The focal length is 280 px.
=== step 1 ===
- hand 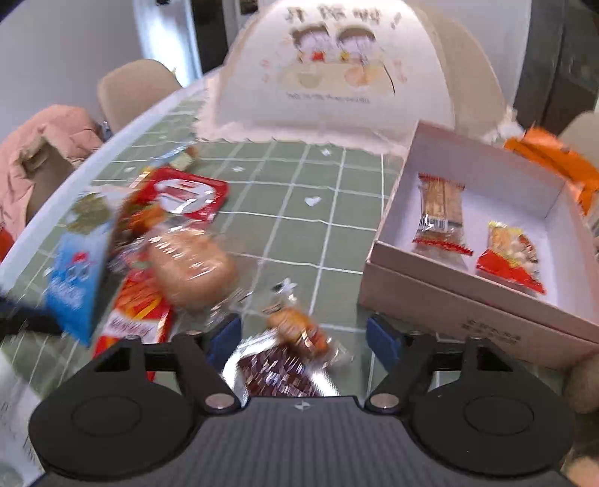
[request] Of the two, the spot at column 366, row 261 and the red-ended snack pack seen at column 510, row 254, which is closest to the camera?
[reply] the spot at column 366, row 261
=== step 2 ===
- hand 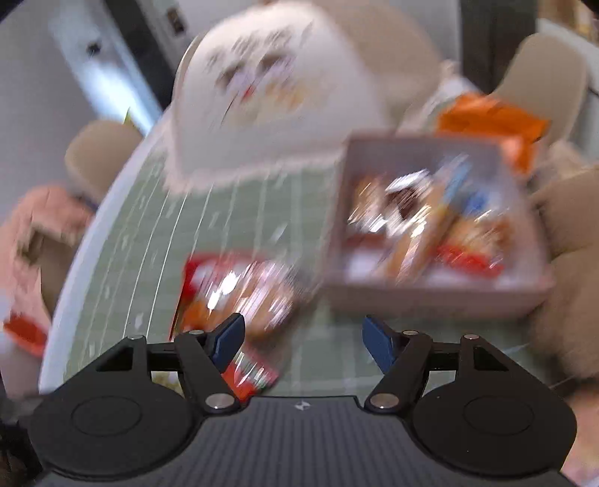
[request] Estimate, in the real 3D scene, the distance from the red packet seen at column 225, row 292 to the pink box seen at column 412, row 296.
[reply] 186 mm
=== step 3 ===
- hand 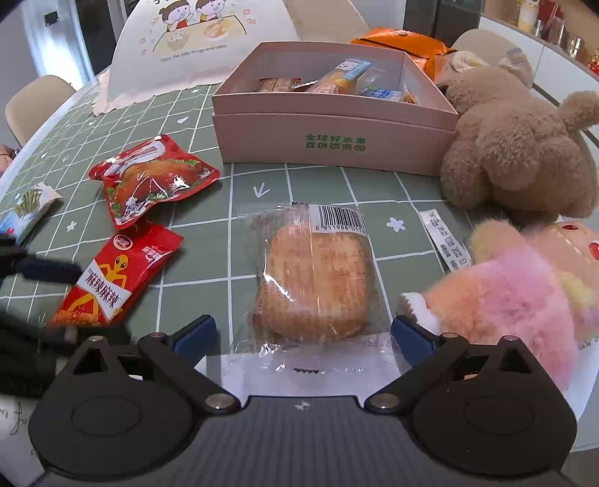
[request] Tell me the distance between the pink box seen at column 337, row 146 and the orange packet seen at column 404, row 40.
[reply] 265 mm
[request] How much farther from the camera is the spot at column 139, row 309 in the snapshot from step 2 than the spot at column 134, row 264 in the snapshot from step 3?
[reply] 165 mm
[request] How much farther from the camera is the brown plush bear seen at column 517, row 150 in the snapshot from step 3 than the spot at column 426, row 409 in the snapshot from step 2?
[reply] 73 mm
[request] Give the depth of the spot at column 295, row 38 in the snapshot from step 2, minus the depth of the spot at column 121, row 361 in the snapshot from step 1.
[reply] 267 mm
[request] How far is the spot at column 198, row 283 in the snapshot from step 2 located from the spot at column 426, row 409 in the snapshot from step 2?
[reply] 288 mm
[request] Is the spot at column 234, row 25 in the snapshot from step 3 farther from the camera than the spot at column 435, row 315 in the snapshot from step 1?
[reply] yes
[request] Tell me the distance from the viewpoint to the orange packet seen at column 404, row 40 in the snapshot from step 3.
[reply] 298 mm
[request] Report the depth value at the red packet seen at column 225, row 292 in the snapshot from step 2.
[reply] 286 mm
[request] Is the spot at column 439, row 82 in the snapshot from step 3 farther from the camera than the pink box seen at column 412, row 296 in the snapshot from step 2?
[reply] yes
